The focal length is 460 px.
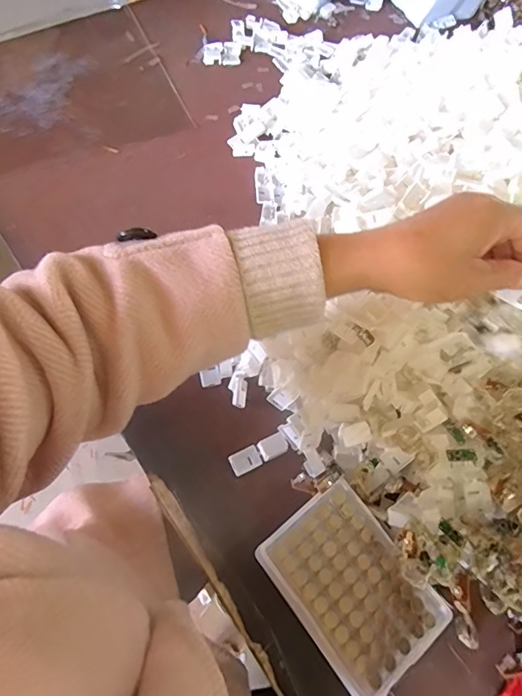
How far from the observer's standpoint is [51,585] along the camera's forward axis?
0.221 metres

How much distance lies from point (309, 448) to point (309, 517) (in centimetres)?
6.0

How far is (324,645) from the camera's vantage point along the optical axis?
0.375m

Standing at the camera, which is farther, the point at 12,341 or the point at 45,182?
the point at 45,182

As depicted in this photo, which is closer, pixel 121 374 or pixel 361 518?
pixel 121 374

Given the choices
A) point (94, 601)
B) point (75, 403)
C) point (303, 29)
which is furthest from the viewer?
point (303, 29)

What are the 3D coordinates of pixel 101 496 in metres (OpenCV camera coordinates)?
(-0.192, 0.175, 0.564)

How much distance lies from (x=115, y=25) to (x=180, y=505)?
27.71 inches

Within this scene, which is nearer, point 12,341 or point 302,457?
point 12,341

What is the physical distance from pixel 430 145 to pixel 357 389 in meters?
0.273

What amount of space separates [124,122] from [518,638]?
69.0 cm

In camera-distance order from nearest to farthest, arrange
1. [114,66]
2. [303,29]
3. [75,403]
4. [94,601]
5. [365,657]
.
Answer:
[94,601] → [75,403] → [365,657] → [114,66] → [303,29]

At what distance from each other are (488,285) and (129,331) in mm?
232

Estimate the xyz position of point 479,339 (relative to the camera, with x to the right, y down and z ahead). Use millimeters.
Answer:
(170, -9, 372)

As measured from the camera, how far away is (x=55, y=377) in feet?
0.832

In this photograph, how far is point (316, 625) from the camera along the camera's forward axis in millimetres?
378

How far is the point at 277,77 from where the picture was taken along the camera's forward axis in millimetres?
676

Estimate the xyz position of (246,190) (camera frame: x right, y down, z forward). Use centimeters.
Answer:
(-1.9, -21.1, 59.4)

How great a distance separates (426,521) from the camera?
37.9cm

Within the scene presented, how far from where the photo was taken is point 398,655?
0.376m

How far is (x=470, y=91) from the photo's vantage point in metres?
0.470

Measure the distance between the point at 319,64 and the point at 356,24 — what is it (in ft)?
0.542

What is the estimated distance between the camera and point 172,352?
0.285 meters
